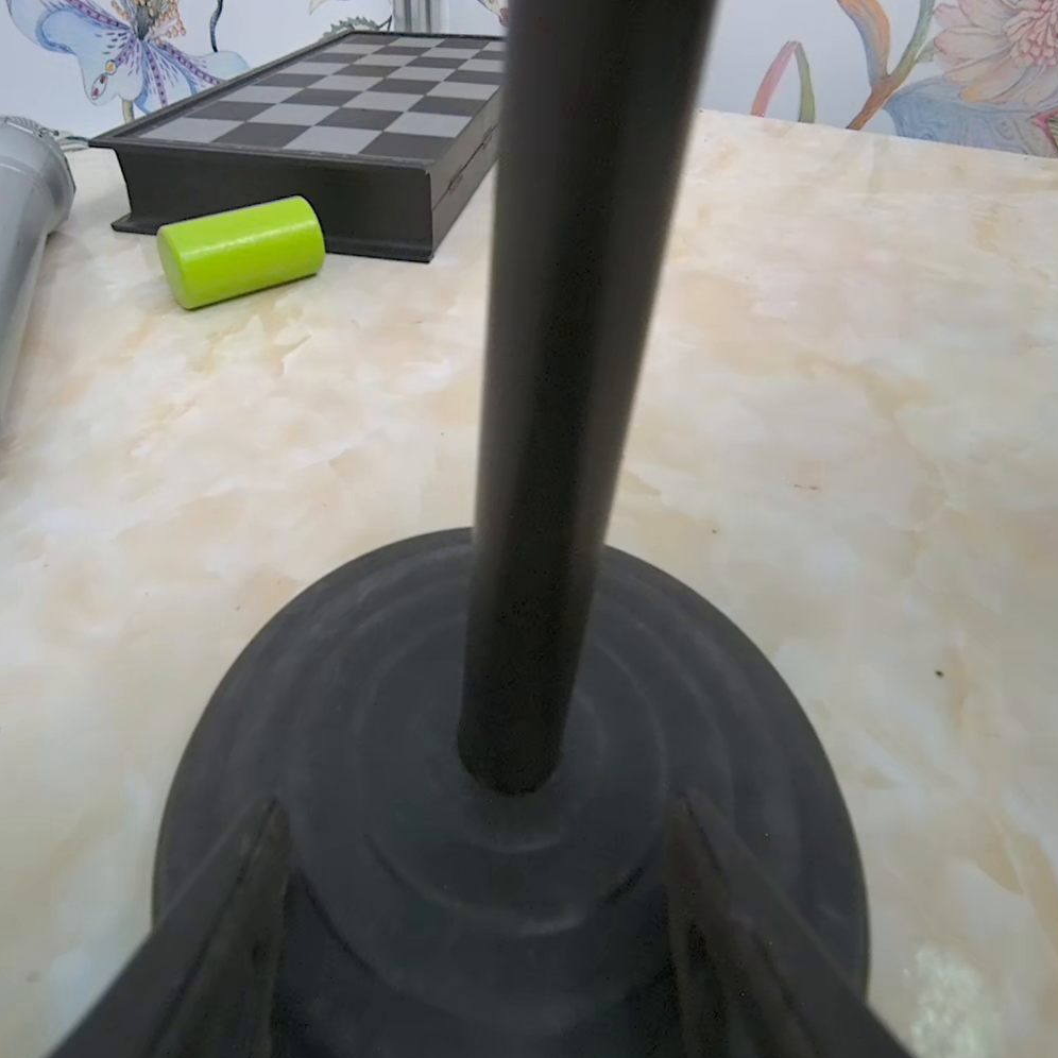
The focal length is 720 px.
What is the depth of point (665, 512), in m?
0.190
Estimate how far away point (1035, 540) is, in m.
0.182
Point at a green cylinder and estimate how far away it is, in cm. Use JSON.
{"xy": [233, 253], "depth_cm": 26.7}
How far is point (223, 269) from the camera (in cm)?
26.7
